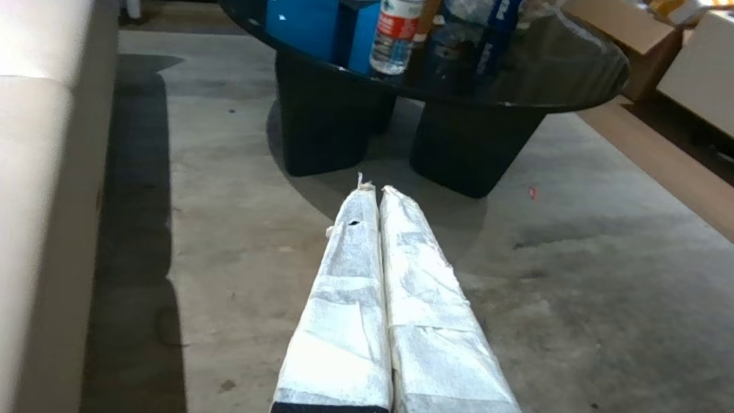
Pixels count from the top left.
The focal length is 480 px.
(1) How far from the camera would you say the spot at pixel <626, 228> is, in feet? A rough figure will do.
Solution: 5 ft
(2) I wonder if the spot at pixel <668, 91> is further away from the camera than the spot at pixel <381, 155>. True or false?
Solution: True
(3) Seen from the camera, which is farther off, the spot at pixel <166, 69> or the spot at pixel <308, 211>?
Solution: The spot at pixel <166, 69>
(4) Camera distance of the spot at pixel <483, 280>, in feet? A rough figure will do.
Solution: 4 ft
